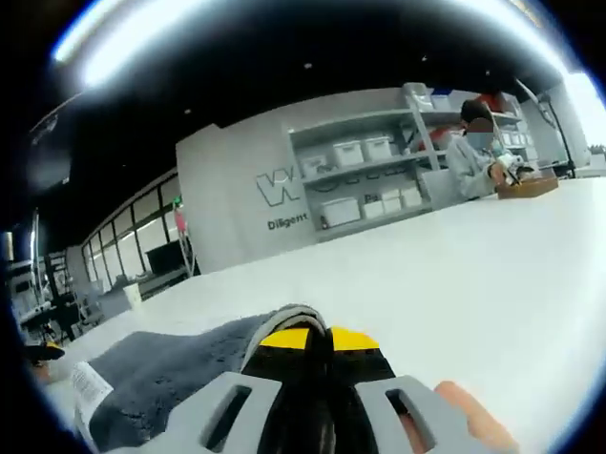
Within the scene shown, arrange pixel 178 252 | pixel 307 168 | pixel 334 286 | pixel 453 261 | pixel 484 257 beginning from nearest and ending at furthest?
1. pixel 484 257
2. pixel 453 261
3. pixel 334 286
4. pixel 307 168
5. pixel 178 252

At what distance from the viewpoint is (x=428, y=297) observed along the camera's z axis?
0.19 meters

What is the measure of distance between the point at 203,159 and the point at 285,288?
280.1 centimetres

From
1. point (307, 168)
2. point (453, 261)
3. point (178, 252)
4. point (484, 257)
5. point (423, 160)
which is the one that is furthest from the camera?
point (178, 252)

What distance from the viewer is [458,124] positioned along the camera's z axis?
2.29m

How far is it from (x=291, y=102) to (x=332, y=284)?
297.1 cm

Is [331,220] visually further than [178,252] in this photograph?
No

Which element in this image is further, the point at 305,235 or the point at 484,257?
the point at 305,235

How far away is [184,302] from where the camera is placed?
1.572 ft

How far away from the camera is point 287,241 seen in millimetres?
2685

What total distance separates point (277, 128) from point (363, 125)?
47.29 inches

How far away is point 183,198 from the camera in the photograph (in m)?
2.56

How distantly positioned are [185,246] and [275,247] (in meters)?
1.28

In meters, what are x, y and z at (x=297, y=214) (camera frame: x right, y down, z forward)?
(-0.075, -0.170, 2.658)

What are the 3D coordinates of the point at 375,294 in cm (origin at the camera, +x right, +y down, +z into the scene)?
(10.0, 9.3, 25.6)

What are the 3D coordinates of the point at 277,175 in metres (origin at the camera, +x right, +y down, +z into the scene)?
(-0.351, -0.704, 2.655)

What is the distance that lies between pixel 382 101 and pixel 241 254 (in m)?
3.09

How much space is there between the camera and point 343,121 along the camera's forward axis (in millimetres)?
1964

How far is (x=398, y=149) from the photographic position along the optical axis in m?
2.50

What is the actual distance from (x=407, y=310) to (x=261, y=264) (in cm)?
68.6

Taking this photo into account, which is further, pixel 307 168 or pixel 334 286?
pixel 307 168

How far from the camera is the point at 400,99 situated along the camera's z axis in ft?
7.14

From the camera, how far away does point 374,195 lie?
101.16 inches
